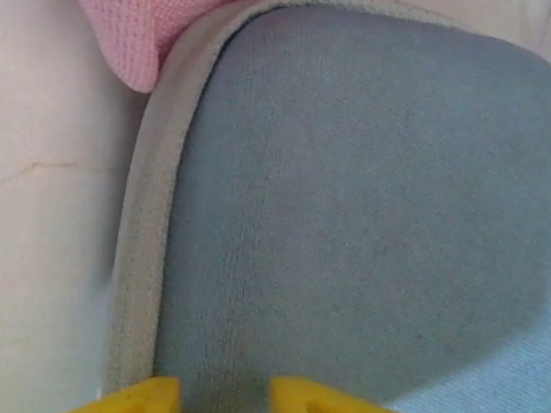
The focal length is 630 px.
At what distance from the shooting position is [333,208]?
107 mm

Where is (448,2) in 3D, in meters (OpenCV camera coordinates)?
(0.055, -0.065, 0.203)

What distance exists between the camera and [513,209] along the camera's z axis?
12.1 centimetres

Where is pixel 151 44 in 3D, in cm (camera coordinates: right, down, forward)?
(-2.1, -2.8, 10.6)

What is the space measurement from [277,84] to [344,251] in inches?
1.18

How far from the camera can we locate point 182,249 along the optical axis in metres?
0.10

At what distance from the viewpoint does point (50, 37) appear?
0.10m

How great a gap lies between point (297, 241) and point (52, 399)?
49 millimetres

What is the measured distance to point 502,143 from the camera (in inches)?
4.74

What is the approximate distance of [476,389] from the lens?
117 mm

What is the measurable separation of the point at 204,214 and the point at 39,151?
0.03m

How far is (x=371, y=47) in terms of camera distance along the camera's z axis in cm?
11.1

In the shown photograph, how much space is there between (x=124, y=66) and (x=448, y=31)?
62 millimetres

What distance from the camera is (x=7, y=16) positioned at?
3.72 inches

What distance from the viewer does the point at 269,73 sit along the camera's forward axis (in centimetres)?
10.4

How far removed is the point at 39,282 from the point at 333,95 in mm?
58

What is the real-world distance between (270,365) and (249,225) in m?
0.02

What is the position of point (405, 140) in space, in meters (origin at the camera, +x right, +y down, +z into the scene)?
(0.023, -0.012, 0.113)
